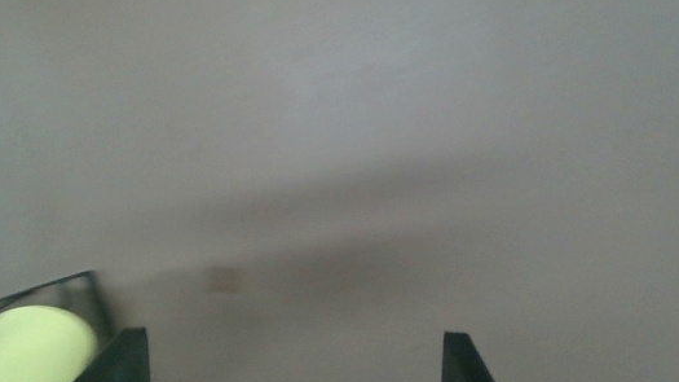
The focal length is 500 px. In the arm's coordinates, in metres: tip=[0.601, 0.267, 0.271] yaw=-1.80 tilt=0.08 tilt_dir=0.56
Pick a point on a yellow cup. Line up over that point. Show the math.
Yellow cup: at (9, 365)
Going straight down, the gripper lands at: (336, 210)
Offset right in the picture ~ -0.174 m
Offset up in the picture ~ -0.059 m
Picture right, in the arm's axes = (cos(yaw), sin(yaw)) = (cos(-1.80), sin(-1.80)) = (-0.227, -0.974)
Picture up, in the arm's axes = (-sin(yaw), cos(yaw)) = (0.974, -0.227)
Move = offset right * picture right + offset up * picture up = -0.174 * (-0.227, -0.974) + (-0.059) * (0.974, -0.227) = (-0.018, 0.183) m
Goal = tip + move = (0.601, 0.267) + (-0.018, 0.183) = (0.583, 0.450) m
Distance to move = sqrt((-0.018)**2 + 0.183**2) = 0.184 m
Lined up to begin with (within 0.02 m)? 0.184 >= 0.02, so no
